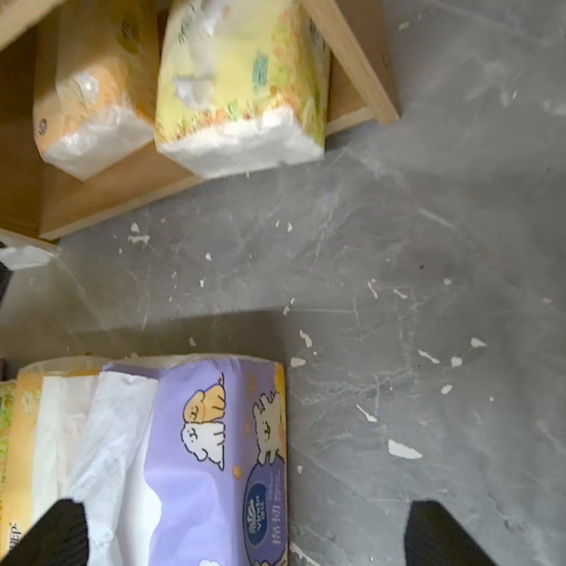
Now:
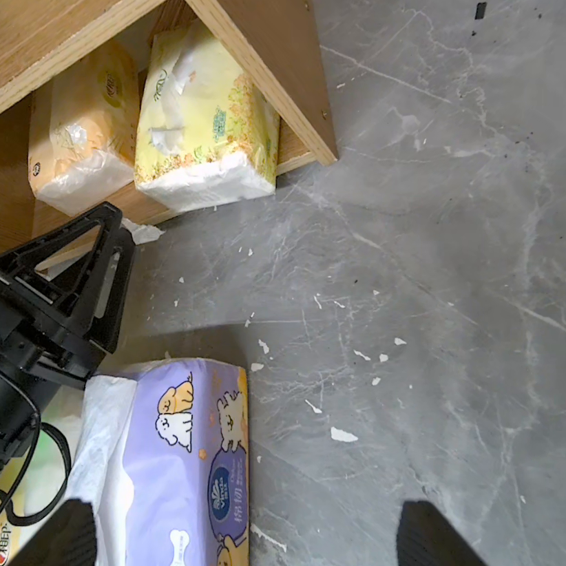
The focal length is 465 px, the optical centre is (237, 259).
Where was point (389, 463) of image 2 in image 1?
[462, 488]
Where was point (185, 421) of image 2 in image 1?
[216, 433]
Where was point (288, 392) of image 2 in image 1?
[336, 394]
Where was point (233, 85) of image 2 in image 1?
[278, 23]
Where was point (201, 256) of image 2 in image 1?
[231, 230]
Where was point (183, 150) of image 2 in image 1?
[215, 104]
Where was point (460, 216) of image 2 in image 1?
[562, 190]
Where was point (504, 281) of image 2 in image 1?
out of view
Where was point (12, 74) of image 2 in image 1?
[2, 2]
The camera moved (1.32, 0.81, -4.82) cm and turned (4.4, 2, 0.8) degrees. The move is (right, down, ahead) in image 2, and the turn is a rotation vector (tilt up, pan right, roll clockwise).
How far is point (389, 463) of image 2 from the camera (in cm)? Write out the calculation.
In image 1: (462, 488)
Lens distortion: small, but non-square pixels can throw off triangulation
Depth ≈ 25.7 cm
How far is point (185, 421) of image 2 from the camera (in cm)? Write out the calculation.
In image 1: (216, 433)
Lens distortion: small, but non-square pixels can throw off triangulation
Depth ≈ 25.7 cm
